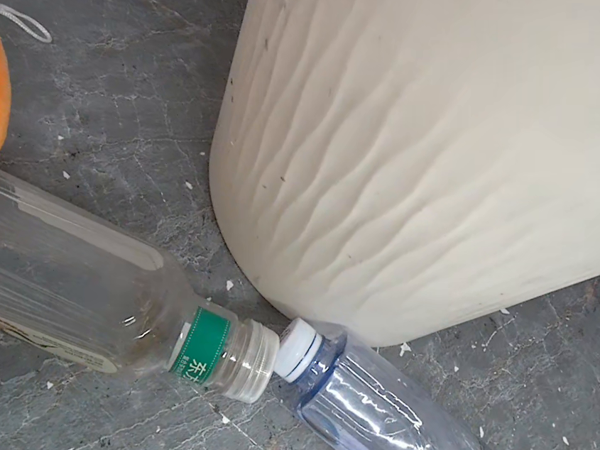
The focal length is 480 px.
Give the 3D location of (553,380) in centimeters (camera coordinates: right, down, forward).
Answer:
(21.1, 12.1, 37.9)

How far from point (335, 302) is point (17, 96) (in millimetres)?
225

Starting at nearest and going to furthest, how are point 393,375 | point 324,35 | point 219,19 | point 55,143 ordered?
point 324,35
point 393,375
point 55,143
point 219,19

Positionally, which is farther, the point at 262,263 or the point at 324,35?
the point at 262,263

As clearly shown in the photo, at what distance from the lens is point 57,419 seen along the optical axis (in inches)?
9.30

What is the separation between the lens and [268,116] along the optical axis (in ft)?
0.71

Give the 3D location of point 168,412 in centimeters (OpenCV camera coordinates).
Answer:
(-7.3, 9.8, 25.7)

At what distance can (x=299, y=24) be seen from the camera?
0.595ft

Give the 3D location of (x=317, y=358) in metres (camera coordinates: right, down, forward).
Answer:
(0.010, 0.070, 0.259)

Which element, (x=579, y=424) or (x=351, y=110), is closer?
(x=351, y=110)

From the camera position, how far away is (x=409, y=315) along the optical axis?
249 millimetres

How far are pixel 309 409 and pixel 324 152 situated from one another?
13.5 centimetres

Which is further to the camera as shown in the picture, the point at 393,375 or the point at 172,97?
the point at 172,97

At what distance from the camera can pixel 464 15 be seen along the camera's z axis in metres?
0.13

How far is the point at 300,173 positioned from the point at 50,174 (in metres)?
0.17

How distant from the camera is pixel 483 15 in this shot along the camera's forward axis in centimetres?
12.4

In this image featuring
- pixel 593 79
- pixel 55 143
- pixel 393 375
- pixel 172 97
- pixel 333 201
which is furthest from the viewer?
pixel 172 97

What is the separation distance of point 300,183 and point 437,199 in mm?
67

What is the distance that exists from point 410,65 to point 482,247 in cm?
7.2

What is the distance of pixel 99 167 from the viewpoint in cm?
30.5

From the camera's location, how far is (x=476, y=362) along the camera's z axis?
35.6cm

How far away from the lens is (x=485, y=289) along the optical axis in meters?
0.21

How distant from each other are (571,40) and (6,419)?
269 mm
